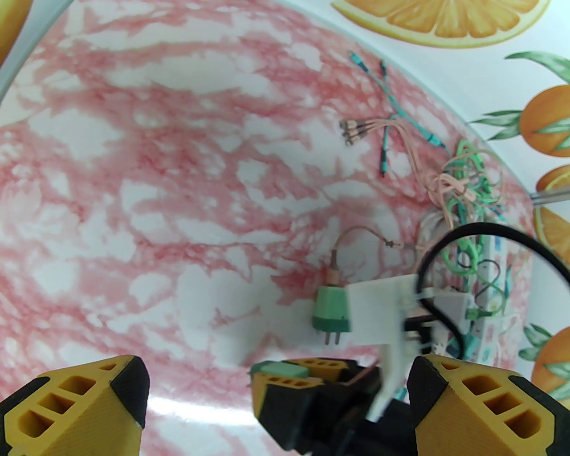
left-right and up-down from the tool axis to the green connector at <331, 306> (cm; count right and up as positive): [7, -11]
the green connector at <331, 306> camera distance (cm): 28
